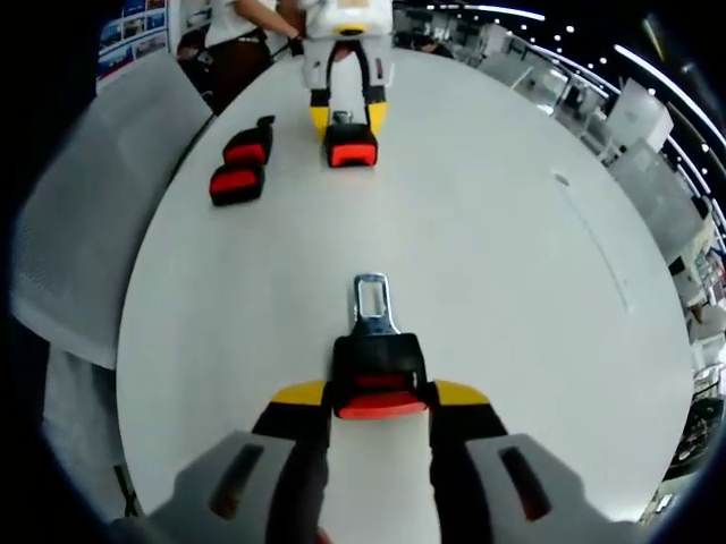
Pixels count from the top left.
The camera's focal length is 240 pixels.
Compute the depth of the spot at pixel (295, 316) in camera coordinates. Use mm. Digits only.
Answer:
148
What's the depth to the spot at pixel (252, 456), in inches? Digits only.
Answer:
2.0
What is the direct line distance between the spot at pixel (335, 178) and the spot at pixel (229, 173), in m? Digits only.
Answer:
0.101
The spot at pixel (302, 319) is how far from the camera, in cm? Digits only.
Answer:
14.8
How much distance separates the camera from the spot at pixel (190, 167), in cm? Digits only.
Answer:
22.0
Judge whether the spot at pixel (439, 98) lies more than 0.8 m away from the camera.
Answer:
no
